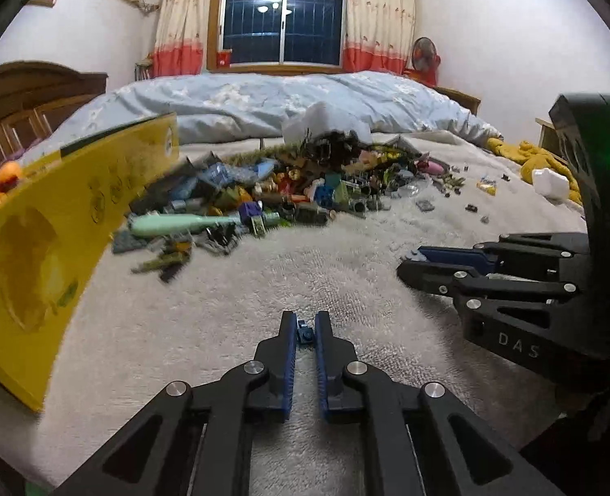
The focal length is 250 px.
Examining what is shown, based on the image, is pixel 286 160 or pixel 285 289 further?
pixel 286 160

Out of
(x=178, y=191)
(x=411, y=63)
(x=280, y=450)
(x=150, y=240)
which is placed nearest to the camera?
(x=280, y=450)

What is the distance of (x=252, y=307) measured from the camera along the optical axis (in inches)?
5.16

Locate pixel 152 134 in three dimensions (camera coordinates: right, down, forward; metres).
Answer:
(-0.203, -0.152, 0.264)

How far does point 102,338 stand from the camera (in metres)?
0.101

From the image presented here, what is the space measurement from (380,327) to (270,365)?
0.213 feet

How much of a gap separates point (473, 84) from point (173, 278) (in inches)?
102.29

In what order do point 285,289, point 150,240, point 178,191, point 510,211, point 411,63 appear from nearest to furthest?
point 285,289, point 150,240, point 178,191, point 510,211, point 411,63

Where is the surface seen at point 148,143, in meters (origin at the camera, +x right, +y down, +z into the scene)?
(-0.201, -0.135, 0.256)

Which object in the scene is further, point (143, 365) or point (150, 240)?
point (150, 240)

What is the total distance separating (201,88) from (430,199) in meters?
0.724

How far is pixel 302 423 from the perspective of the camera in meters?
0.083

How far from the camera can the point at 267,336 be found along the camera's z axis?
0.116 metres

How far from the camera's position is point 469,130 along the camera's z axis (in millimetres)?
702

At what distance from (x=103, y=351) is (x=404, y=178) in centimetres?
31.7

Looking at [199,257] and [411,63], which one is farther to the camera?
[411,63]

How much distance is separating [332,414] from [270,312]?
0.072m

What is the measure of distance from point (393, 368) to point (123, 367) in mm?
133

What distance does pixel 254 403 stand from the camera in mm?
66

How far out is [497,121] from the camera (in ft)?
4.626

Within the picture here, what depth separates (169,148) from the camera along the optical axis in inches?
14.38

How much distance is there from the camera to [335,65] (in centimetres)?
233.9

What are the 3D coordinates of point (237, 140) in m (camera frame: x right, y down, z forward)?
(-0.153, -0.244, 0.521)
